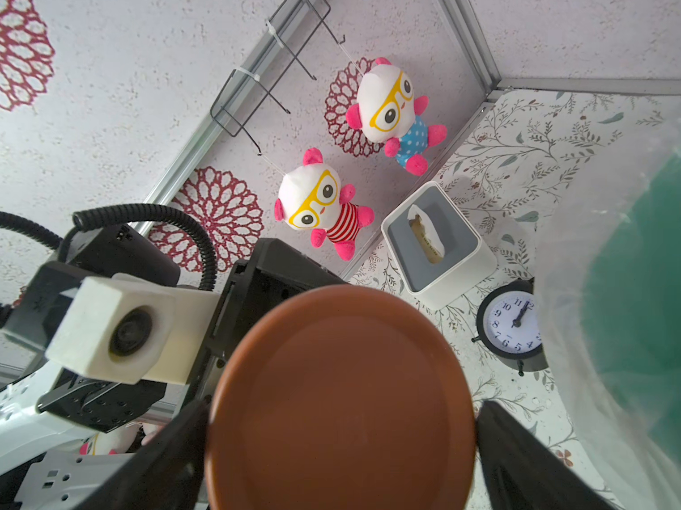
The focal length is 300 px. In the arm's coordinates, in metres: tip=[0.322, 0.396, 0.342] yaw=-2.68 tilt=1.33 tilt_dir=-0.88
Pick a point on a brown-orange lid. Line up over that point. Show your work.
Brown-orange lid: at (341, 405)
Going straight down, the gripper lands at: (345, 420)
Offset right in the picture ≈ 0.009 m
Offset up in the picture ≈ -0.001 m
Picture right, in the arm's axes = (cos(yaw), sin(yaw)) = (cos(-2.68), sin(-2.68)) = (-0.895, -0.445)
Picture up, in the arm's axes = (-sin(yaw), cos(yaw)) = (0.445, -0.895)
Move = offset right × picture right + offset up × picture up = 0.009 × (-0.895, -0.445) + (-0.001) × (0.445, -0.895) = (-0.008, -0.003) m
Target = tip + move = (0.322, 0.396) + (-0.008, -0.003) = (0.314, 0.393) m
Distance to move = √((-0.008)² + (-0.003)²) = 0.009 m
Already lined up (within 0.02 m)? 0.009 < 0.02, so yes
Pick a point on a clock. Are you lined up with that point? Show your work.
Clock: at (515, 323)
Going straight down, the gripper lands at: (345, 420)
Offset right in the picture ≈ 0.011 m
Offset up in the picture ≈ 0.161 m
Picture right, in the arm's axes = (cos(yaw), sin(yaw)) = (cos(-2.68), sin(-2.68)) = (-0.895, -0.445)
Picture up, in the arm's axes = (-sin(yaw), cos(yaw)) = (0.445, -0.895)
Move = offset right × picture right + offset up × picture up = 0.011 × (-0.895, -0.445) + 0.161 × (0.445, -0.895) = (0.062, -0.149) m
Target = tip + move = (0.322, 0.396) + (0.062, -0.149) = (0.384, 0.247) m
Distance to move = √(0.062² + (-0.149)²) = 0.161 m
Lined up (within 0.02 m)? 0.161 ≥ 0.02, so no
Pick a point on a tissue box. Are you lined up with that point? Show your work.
Tissue box: at (438, 246)
Going straight down, the gripper lands at: (345, 420)
Offset right in the picture ≈ -0.042 m, after correcting for the viewing angle (in raw pixels, the point is right of the landing spot)
Offset up in the picture ≈ 0.292 m
Picture right, in the arm's axes = (cos(yaw), sin(yaw)) = (cos(-2.68), sin(-2.68)) = (-0.895, -0.445)
Picture up, in the arm's axes = (-sin(yaw), cos(yaw)) = (0.445, -0.895)
Move = offset right × picture right + offset up × picture up = -0.042 × (-0.895, -0.445) + 0.292 × (0.445, -0.895) = (0.168, -0.243) m
Target = tip + move = (0.322, 0.396) + (0.168, -0.243) = (0.490, 0.153) m
Distance to move = √(0.168² + (-0.243)²) = 0.295 m
Lined up (within 0.02 m)? 0.295 ≥ 0.02, so no
